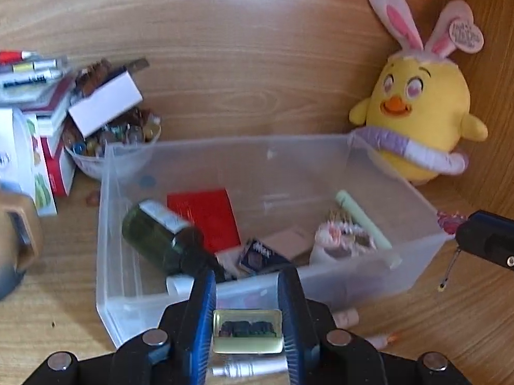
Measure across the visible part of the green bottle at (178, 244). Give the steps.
Real span ≈ 3.8 cm
Endpoints: (160, 269), (192, 225)
Apparent span = √((192 − 160)² + (269 − 225)²) = 54 px
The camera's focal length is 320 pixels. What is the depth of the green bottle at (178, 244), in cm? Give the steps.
Distance = focal length × real span ÷ apparent span = 320 × 3.8 ÷ 54 = 22.5 cm
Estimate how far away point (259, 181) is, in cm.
32.5
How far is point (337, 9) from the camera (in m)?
0.359
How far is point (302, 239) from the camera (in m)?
0.294
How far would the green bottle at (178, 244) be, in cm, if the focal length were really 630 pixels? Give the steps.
Distance = focal length × real span ÷ apparent span = 630 × 3.8 ÷ 54 = 44.3 cm
